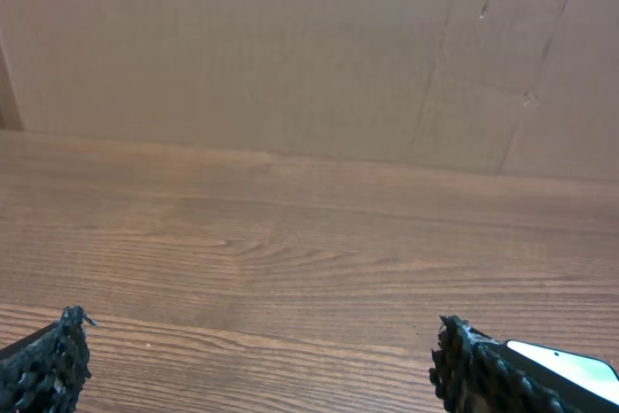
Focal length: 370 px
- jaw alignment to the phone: 0.237 m to the right, then 0.158 m down
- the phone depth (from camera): 0.275 m
